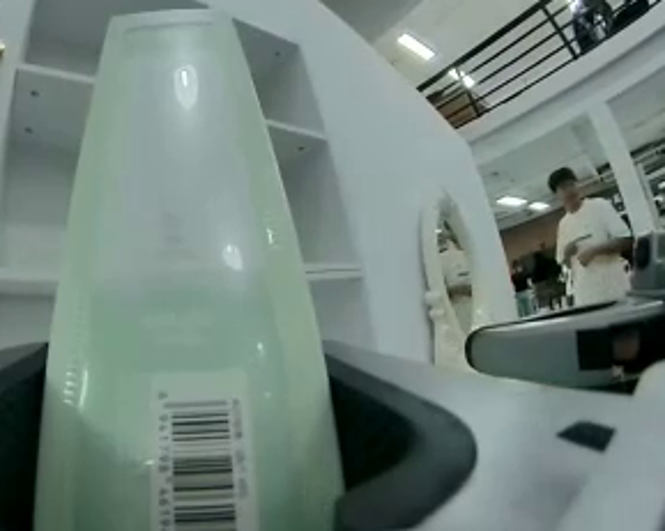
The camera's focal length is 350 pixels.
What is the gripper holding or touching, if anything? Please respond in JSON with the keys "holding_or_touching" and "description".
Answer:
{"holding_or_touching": true, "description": "a pale green, translucent, glossy item with a barcode label"}
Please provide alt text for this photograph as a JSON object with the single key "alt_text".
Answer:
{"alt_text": "A close view of a pale green, glossy item with a barcode in front of white shelves, with a person in a white shirt standing in the background."}
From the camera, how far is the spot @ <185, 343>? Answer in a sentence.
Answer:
Looking through the camera, the spot @ <185, 343> is about 3.2 inches away.
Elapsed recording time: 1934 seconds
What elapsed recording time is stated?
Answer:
The stated elapsed recording time is 1934 seconds.
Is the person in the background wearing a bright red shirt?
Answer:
No, it is white.
